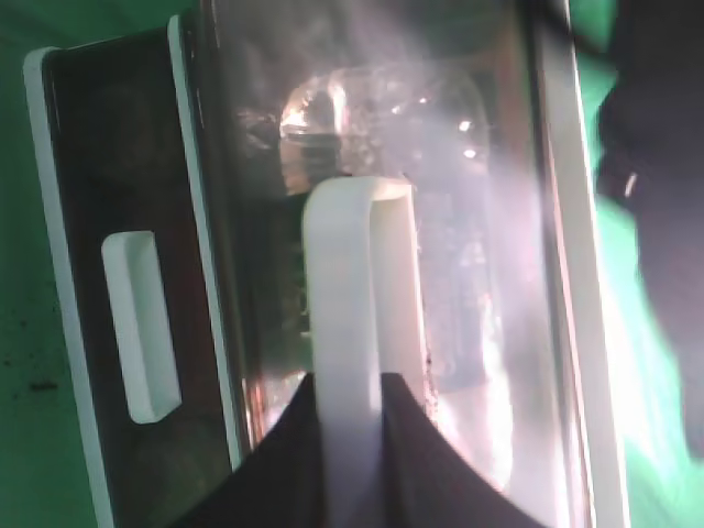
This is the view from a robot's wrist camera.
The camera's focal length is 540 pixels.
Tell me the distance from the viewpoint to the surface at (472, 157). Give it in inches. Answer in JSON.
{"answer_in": 10.7}
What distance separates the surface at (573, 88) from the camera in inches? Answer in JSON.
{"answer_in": 10.2}
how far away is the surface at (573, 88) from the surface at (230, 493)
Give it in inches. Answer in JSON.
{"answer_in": 9.8}
